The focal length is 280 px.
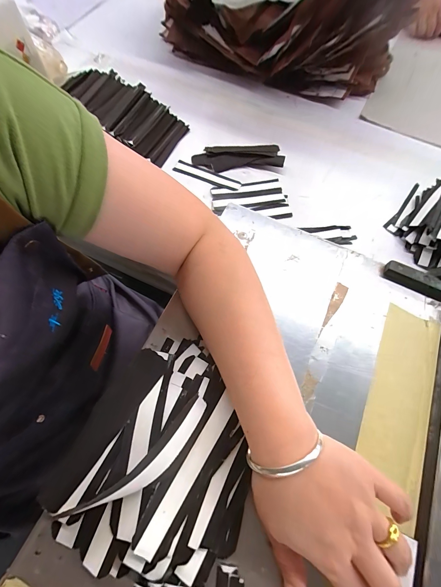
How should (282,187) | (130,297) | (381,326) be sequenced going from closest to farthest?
1. (381,326)
2. (130,297)
3. (282,187)

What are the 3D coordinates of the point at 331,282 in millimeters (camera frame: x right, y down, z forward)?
(128, -13, 320)

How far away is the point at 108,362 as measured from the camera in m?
0.427

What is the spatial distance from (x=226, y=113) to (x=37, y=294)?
0.607 m

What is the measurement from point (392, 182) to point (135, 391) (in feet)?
2.052

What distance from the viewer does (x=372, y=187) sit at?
0.558 metres

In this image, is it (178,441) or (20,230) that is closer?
(20,230)

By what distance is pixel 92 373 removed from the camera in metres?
0.396

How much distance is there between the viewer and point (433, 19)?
67.1cm

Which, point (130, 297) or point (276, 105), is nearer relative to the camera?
point (130, 297)

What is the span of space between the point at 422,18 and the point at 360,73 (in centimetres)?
17.6

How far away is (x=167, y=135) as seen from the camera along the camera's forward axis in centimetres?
60.8

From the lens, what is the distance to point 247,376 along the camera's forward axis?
0.690 ft

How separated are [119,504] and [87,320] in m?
0.235

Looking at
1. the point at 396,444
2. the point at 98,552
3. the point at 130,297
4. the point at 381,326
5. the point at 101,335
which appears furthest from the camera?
the point at 130,297

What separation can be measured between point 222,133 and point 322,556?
682 mm

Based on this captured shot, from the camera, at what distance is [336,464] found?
0.656ft

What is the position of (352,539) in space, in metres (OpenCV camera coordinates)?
(0.089, 0.167, 0.187)

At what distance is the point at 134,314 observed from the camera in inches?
18.38

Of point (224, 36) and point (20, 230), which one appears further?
point (224, 36)

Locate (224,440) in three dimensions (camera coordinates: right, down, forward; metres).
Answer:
(0.004, 0.125, 0.235)

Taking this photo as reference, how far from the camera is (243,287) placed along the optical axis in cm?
23.4

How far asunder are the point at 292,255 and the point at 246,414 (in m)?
0.197
